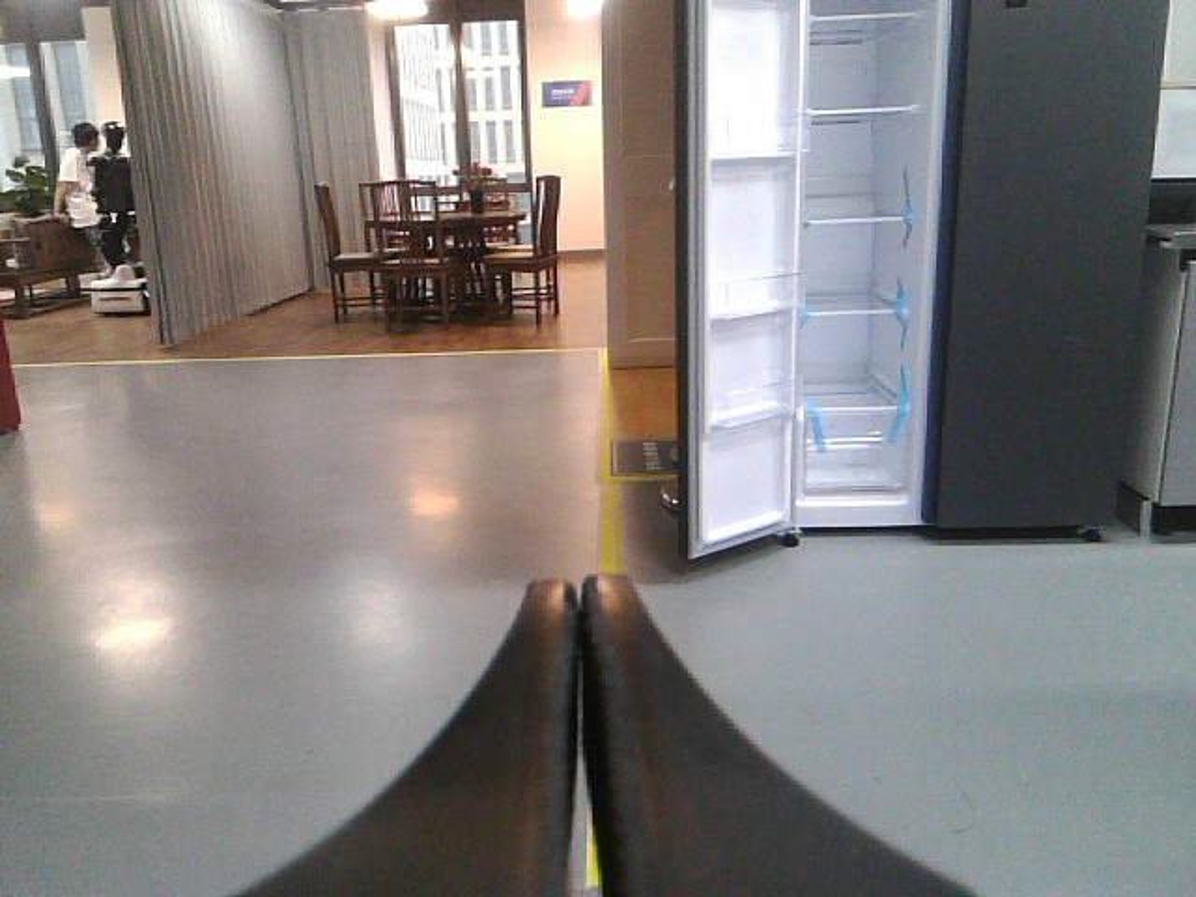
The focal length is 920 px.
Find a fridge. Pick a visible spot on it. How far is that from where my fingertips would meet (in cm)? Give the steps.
Where the fingertips would meet: pixel (577, 637), depth ≈ 12.0 cm
Fridge: pixel (836, 148), depth ≈ 281.6 cm
Forward = object depth − fingertip depth = 281.6 − 12.0 = 269.6 cm
Right of the fingertips ≈ 79.1 cm
Down from the fingertips ≈ -81.3 cm
Distance = √(forward² + right² + down²) = √(269.6² + 79.1² + (-81.3)²) = 292.5 cm
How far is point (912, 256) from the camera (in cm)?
250.0
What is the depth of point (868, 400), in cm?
283.5
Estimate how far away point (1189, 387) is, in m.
2.386
